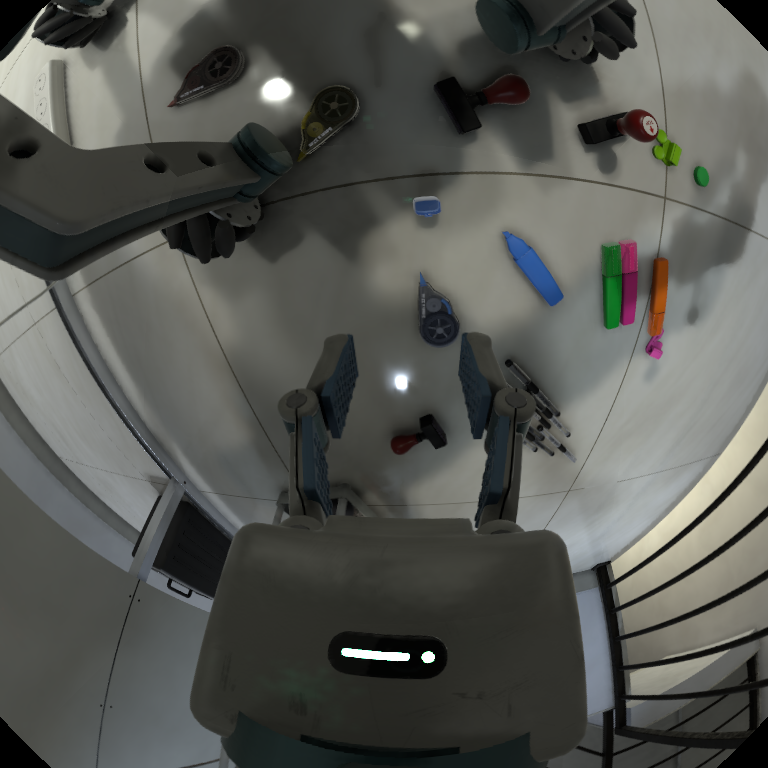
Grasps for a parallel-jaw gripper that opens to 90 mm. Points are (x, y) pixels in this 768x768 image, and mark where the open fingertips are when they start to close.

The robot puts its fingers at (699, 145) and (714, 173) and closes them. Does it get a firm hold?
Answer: No

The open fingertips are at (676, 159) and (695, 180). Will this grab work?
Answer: No

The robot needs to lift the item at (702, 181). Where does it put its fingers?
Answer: [[698, 157], [698, 193]]

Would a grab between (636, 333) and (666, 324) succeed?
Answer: No

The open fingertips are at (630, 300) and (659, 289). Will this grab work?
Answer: No

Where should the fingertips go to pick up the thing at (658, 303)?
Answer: [[641, 283], [672, 277]]

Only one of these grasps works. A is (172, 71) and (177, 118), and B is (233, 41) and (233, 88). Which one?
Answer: B

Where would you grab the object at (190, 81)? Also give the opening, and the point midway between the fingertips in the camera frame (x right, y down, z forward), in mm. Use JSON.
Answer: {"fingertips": [[204, 53], [206, 102]], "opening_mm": 68, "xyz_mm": [-190, -325, 164]}

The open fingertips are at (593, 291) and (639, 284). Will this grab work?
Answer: Yes

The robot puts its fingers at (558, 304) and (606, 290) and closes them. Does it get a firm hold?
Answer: No

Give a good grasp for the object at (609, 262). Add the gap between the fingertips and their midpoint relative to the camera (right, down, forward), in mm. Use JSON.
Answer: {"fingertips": [[589, 280], [641, 288]], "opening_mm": 89, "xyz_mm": [285, -122, 284]}

